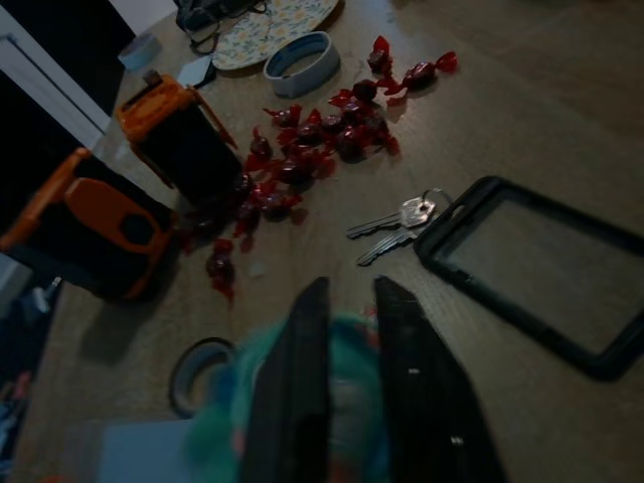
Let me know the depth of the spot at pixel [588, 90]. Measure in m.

0.245 m

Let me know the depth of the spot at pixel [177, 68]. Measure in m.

0.597 m

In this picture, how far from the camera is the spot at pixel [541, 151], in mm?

233 mm

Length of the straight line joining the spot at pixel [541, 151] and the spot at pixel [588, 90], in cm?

5.5 cm

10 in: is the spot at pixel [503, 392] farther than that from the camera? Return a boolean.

false

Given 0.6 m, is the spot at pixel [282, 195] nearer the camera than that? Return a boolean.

true

